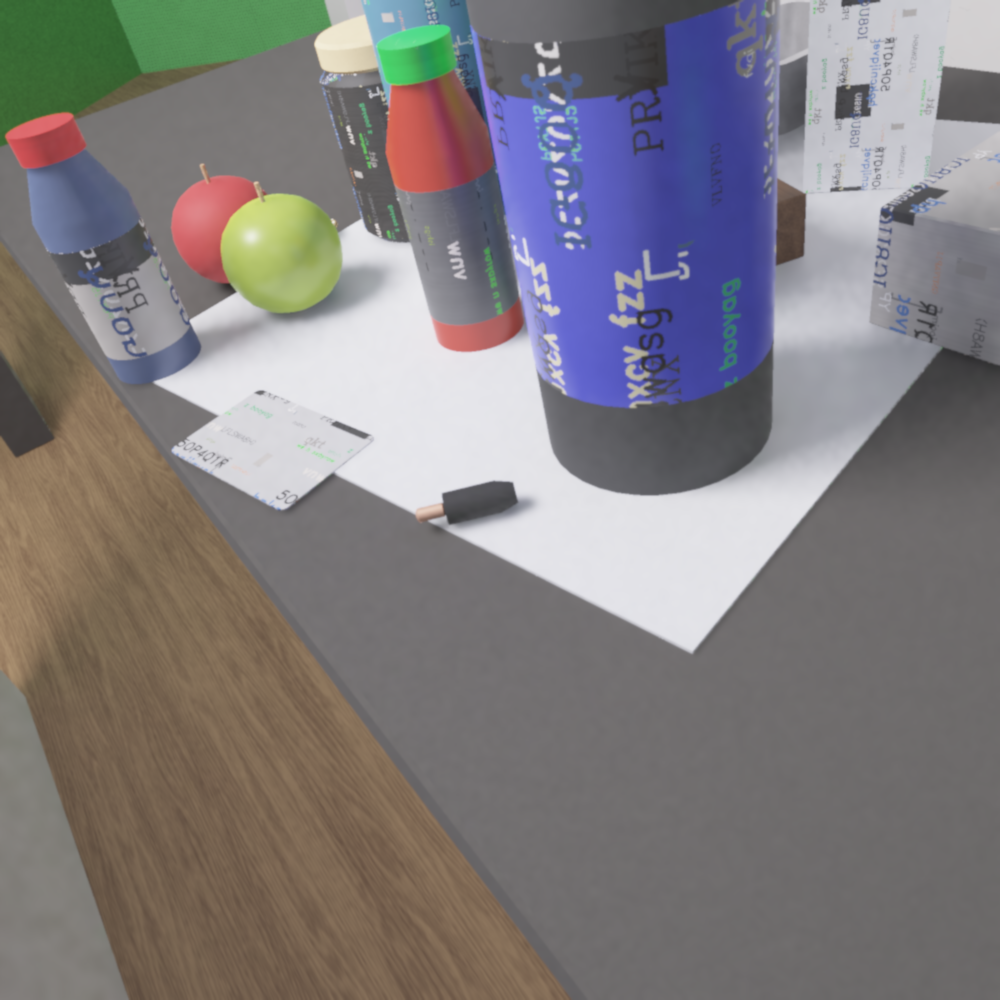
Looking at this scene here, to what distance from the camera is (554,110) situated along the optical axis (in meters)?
0.238

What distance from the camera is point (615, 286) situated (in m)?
0.267

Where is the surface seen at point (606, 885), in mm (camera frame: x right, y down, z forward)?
(27, 96, 219)

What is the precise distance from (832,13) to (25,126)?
0.380 m

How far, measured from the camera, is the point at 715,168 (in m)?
0.245

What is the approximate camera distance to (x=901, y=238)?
342 millimetres

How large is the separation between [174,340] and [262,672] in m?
0.795

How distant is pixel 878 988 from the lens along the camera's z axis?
19.1cm

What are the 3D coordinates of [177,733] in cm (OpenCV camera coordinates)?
(-41.1, 29.8, 111.8)

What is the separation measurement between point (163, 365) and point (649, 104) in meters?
0.311

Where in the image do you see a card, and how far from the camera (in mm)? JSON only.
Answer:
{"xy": [272, 448], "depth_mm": 389}

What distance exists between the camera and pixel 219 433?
1.332 ft

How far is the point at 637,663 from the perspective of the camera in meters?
0.267

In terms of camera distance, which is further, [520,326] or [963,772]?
[520,326]

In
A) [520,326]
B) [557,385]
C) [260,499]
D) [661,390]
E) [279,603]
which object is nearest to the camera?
[661,390]

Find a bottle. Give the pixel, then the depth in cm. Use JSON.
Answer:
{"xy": [103, 253], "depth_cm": 41.3}

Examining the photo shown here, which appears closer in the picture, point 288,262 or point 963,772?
point 963,772

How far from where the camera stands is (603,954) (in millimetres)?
207

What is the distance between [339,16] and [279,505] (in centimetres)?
160.3
